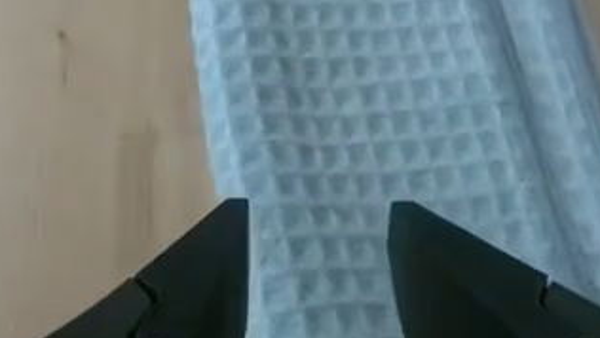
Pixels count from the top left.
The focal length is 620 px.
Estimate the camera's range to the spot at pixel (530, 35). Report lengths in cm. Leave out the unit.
16.4

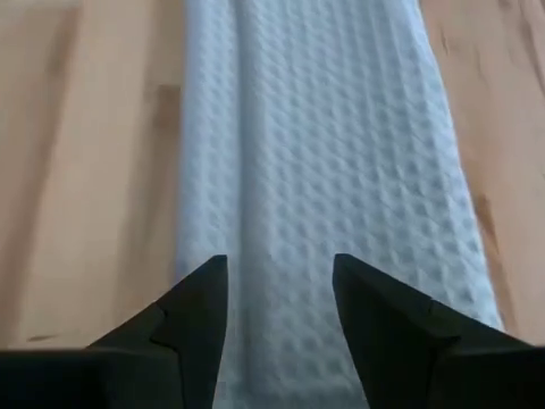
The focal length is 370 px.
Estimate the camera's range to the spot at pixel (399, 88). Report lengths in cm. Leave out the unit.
15.7

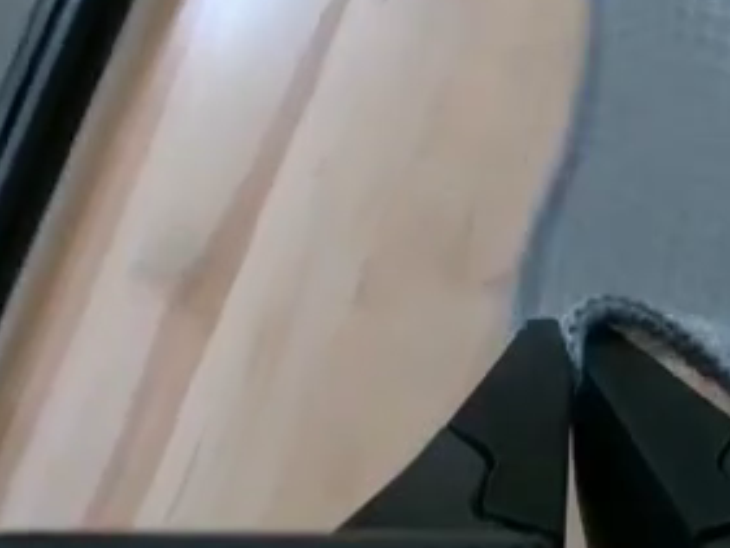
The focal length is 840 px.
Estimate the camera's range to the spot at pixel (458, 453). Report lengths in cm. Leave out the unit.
7.1

